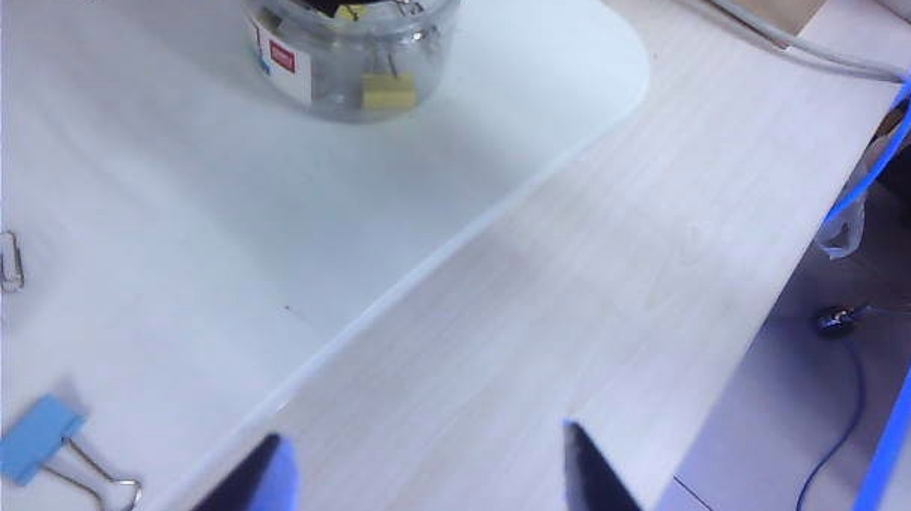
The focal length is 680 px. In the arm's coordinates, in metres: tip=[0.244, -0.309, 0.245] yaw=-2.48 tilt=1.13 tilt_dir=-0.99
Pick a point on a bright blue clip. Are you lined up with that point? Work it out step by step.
Bright blue clip: pixel (45, 444)
Spot straight below the gripper: below the image
Error right in the image: about -0.113 m
Error up in the image: about 0.032 m
Image right, in the arm's axes = (cos(yaw), sin(yaw)) = (cos(-2.48), sin(-2.48)) = (-0.789, -0.614)
Image up, in the arm's axes = (-sin(yaw), cos(yaw)) = (0.614, -0.789)
Move = error right * image right + error up * image up = -0.113 * (-0.789, -0.614) + 0.032 * (0.614, -0.789) = (0.109, 0.044) m
New position = tip + move = (0.244, -0.309) + (0.109, 0.044) = (0.353, -0.265) m
Distance to move = sqrt(0.109^2 + 0.044^2) = 0.118 m
Lined up (within 0.02 m)? 0.118 >= 0.02, so no
